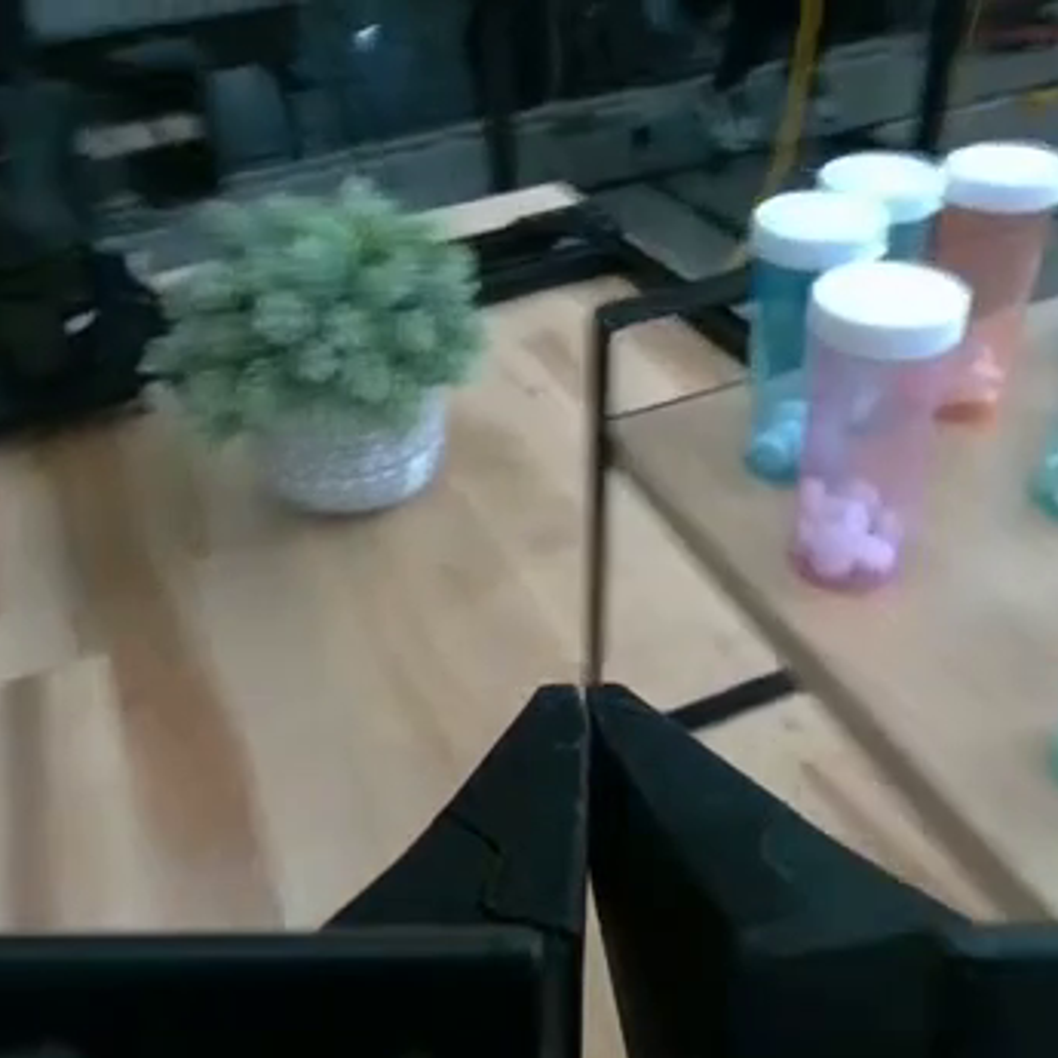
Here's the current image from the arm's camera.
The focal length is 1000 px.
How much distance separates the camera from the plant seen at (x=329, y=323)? Somewhere near 406 millimeters.
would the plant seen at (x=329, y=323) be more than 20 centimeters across No
